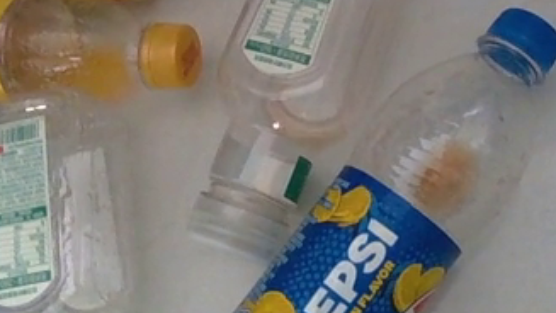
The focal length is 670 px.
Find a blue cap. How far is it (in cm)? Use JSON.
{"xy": [522, 29], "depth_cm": 26.8}
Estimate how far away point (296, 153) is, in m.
0.280
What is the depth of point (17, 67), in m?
0.300
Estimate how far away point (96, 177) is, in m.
0.283
